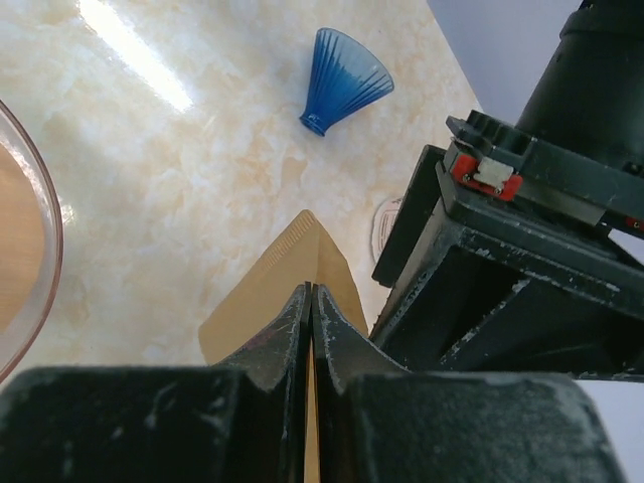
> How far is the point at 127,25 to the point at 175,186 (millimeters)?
132
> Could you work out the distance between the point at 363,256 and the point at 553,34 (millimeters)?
400
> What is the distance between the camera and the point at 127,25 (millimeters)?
312
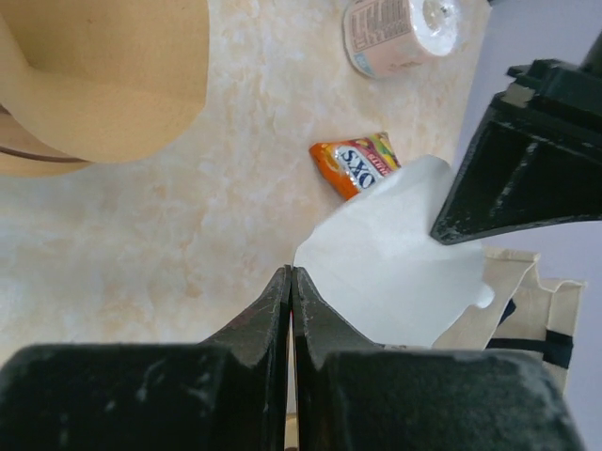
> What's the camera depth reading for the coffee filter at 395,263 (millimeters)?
202
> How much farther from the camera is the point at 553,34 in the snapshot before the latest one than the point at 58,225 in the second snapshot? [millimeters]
209
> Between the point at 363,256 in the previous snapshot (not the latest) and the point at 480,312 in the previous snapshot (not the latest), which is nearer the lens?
point at 480,312 in the previous snapshot (not the latest)
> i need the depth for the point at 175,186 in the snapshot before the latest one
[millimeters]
338
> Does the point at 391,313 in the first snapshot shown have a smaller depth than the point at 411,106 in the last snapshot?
yes
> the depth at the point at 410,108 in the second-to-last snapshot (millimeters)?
512
